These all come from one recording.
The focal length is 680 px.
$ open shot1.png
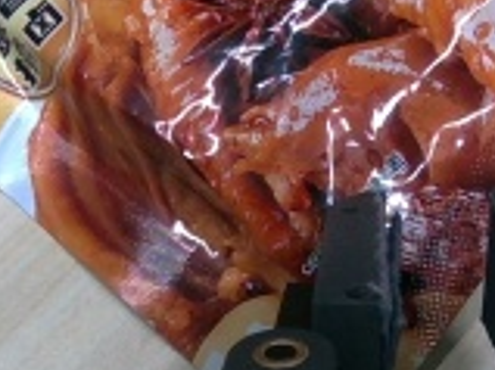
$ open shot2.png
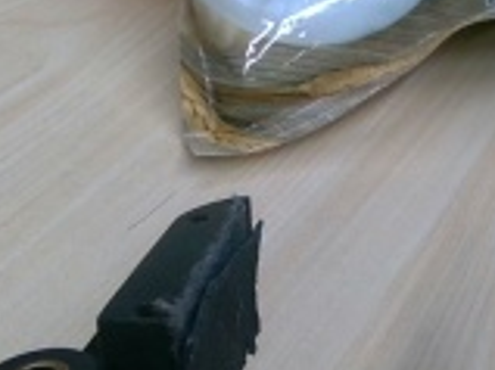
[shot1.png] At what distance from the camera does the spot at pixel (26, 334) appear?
Depth: 11.7 centimetres.
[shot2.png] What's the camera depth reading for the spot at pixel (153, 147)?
About 20.0 centimetres.
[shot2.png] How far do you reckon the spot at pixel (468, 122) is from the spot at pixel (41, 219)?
12.9 centimetres
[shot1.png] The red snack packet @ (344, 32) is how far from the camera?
Roughly 11.8 centimetres.
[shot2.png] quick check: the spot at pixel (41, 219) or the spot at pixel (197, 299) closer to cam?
It looks like the spot at pixel (197, 299) is nearer.
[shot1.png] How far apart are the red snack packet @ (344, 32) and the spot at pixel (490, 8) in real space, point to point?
Roughly 2.7 centimetres.
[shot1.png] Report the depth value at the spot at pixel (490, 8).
9.9 centimetres, roughly.
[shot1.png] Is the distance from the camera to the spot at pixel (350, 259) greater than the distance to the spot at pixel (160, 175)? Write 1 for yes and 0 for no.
0
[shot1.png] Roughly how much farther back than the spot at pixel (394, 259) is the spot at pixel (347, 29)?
2.7 centimetres more distance.
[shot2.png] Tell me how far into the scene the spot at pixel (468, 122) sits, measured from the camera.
Looks like 21.2 centimetres.
